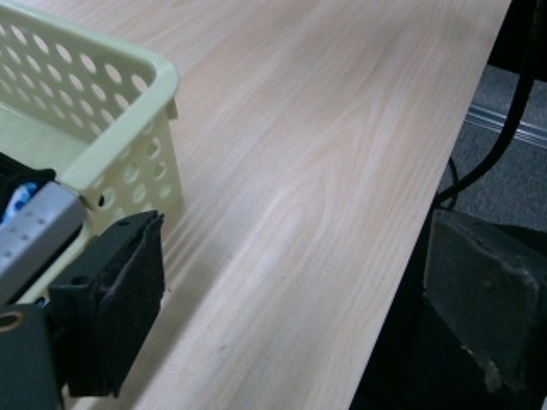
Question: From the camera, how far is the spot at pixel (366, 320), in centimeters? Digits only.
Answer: 17.4

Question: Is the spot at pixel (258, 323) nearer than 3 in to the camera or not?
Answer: no

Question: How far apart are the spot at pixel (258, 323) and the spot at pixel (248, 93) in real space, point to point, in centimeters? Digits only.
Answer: 16.5

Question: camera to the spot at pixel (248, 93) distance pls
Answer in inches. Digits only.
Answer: 10.4

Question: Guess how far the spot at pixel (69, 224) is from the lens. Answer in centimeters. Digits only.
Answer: 10.9

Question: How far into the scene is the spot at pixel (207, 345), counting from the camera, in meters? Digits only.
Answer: 0.162

